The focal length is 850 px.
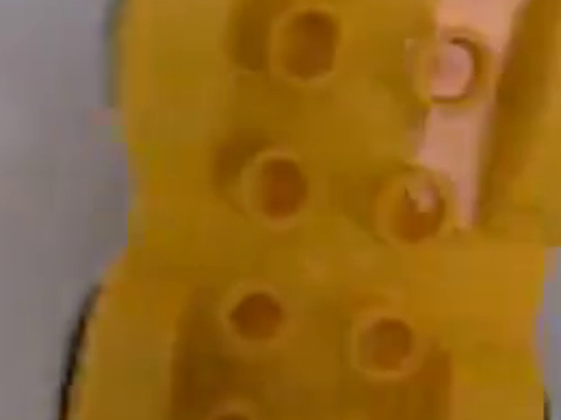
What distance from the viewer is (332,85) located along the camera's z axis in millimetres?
93

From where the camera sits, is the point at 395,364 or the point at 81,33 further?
the point at 81,33

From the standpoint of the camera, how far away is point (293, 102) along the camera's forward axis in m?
0.09

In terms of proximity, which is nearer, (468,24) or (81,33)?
(468,24)

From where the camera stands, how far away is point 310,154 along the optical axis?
0.10 metres

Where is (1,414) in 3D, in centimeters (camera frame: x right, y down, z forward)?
(-4.5, 3.2, 12.9)

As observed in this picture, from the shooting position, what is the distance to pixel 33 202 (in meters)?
0.12

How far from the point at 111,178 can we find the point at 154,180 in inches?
1.11

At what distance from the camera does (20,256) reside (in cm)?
12.5

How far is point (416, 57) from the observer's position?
0.302 ft

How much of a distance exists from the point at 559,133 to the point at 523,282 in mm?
19

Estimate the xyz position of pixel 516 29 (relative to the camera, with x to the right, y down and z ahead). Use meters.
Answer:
(0.024, -0.018, 0.092)

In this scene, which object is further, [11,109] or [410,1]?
[11,109]

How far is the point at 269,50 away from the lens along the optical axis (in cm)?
9.2

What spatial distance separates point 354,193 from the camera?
0.313 feet

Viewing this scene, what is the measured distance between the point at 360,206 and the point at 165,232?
22mm

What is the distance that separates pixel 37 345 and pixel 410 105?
0.07 meters
